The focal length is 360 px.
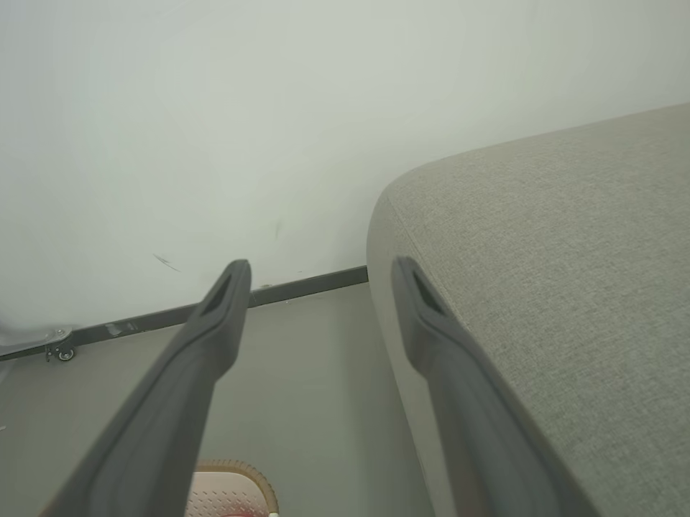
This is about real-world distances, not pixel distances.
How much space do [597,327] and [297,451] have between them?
1.537 feet

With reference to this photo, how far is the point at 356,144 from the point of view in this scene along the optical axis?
0.674 metres

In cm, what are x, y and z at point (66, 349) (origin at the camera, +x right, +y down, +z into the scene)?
(-66.4, 21.9, 77.7)

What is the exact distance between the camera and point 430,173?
449mm

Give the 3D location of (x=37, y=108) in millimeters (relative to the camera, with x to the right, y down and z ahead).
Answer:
(-527, -260, 544)

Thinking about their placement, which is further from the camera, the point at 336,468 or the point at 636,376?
the point at 336,468

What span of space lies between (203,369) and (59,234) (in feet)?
2.696

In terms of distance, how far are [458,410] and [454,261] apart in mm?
252

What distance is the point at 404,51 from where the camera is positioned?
596 millimetres

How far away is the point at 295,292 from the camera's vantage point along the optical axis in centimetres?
83.7

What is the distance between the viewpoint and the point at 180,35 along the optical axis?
0.528 meters

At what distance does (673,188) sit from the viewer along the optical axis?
0.304 m

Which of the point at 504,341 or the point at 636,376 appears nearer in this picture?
the point at 636,376

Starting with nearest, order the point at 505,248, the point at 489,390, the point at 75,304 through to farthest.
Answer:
1. the point at 489,390
2. the point at 505,248
3. the point at 75,304

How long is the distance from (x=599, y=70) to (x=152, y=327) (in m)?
1.052

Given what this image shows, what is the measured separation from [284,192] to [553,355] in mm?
570

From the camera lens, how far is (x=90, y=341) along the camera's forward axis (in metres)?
0.818

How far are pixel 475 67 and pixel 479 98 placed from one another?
2.12 inches

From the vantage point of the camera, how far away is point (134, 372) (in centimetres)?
72.6

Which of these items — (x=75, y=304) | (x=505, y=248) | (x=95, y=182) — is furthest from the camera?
(x=75, y=304)

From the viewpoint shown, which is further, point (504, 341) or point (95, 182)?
point (95, 182)

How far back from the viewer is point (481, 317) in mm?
263

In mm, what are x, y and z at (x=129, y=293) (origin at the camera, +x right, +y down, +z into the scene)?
(-500, 82, 778)
